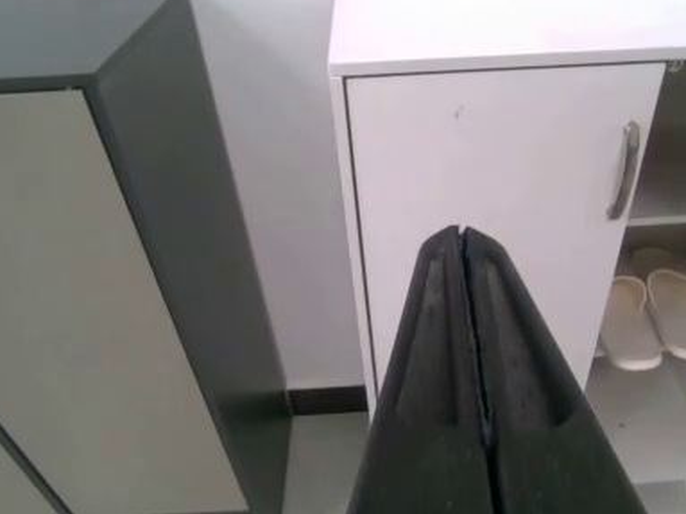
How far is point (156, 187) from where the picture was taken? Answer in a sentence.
Seen from the camera, point (156, 187) lies at a depth of 21.3 inches.
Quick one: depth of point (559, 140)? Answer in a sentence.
Looking through the camera, point (559, 140) is about 17.7 inches away.
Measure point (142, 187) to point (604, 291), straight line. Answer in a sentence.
As the crow flies, point (142, 187) to point (604, 291) is 16.9 inches.
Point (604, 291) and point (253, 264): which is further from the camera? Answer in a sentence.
Given point (604, 291) and point (253, 264), the farther one from the lens is point (253, 264).
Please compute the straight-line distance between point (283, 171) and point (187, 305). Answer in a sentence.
Point (187, 305) lies at a distance from point (283, 171) of about 10.0 inches.
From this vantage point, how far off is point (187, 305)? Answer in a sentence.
Point (187, 305) has a depth from the camera of 23.7 inches.
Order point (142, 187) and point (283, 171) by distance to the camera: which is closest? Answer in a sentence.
The nearer to the camera, of point (142, 187) and point (283, 171), is point (142, 187).
